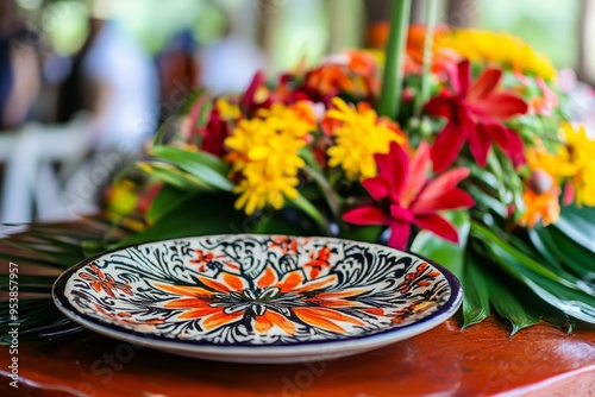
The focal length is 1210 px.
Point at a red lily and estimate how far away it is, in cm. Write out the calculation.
Location: (411, 196)
Endpoints: (343, 215), (468, 194)
Apparent size = sqrt((468 - 343)^2 + (215 - 194)^2) = 127 px
Actual size: about 9.9 cm
Depth = focal length * actual size / apparent size = 1210 * 9.9 / 127 = 94.3 cm
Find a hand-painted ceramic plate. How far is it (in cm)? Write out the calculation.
Location: (257, 296)
Endpoints: (54, 296), (461, 300)
Apparent size = sqrt((461 - 54)^2 + (300 - 296)^2) = 407 px
Actual size: about 27.9 cm
Depth = focal length * actual size / apparent size = 1210 * 27.9 / 407 = 82.9 cm
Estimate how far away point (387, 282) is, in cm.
85.6
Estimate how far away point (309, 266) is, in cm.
90.5
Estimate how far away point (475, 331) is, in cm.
84.9
